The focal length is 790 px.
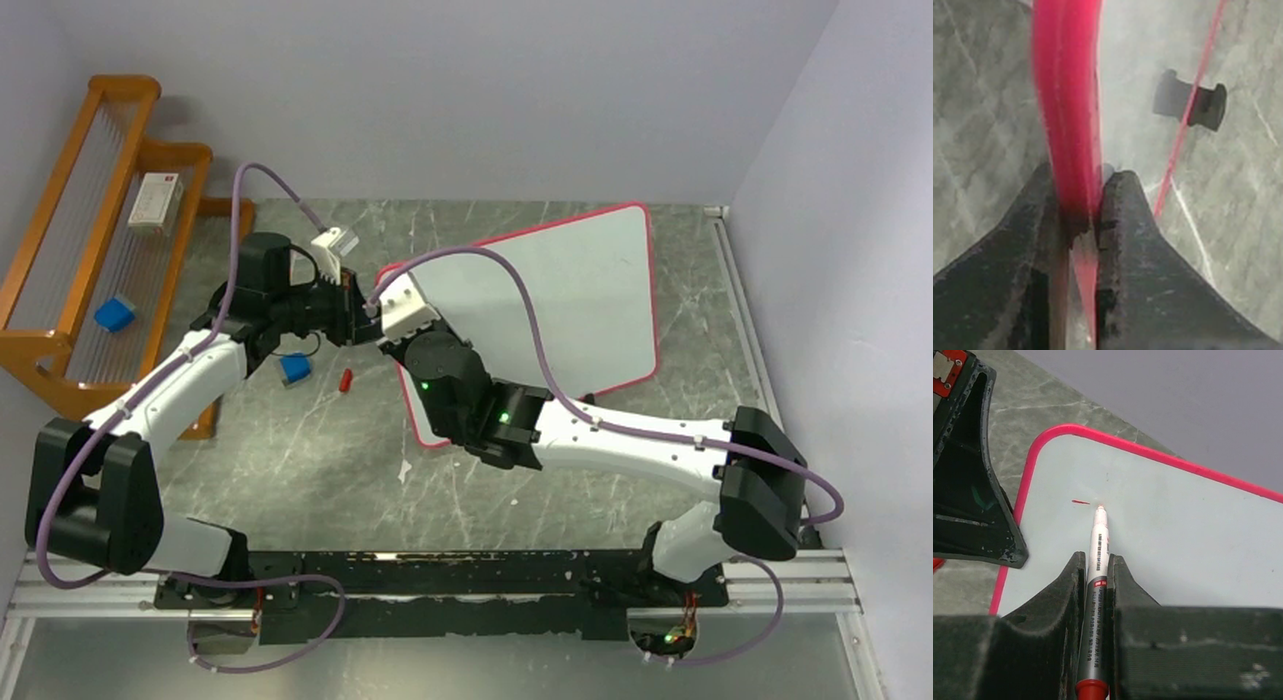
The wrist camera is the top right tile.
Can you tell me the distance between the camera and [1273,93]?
43.9cm

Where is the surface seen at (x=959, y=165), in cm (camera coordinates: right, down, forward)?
(-6.2, -0.4, 33.1)

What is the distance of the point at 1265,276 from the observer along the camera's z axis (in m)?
0.420

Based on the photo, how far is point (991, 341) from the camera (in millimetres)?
72

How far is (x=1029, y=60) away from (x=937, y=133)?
5.7 cm

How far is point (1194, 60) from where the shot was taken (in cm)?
40.5

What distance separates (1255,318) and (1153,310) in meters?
0.342

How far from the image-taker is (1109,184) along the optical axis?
130 millimetres

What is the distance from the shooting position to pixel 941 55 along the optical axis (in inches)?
13.03

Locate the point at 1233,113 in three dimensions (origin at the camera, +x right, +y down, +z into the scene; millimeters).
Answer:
(68, -34, 421)

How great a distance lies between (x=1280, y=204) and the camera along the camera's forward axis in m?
0.432

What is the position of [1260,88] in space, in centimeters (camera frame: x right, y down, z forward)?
(8.6, -4.9, 43.5)

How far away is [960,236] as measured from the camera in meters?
0.328

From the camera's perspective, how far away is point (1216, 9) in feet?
1.376
